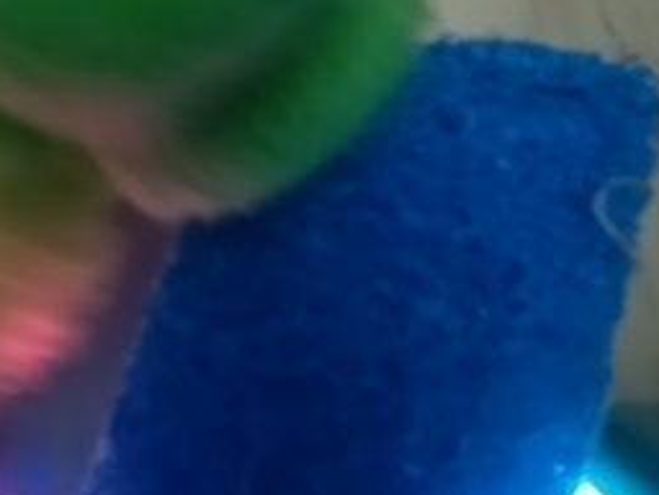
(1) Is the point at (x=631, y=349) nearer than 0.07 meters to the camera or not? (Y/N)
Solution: N
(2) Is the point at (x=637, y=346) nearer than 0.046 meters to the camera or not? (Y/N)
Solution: N
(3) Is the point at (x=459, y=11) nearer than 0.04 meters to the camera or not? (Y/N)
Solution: N
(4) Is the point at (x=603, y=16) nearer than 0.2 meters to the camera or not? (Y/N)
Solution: Y
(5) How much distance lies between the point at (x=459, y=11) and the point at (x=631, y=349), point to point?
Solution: About 0.038 meters
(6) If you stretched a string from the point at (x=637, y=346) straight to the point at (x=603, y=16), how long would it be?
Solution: About 0.034 meters
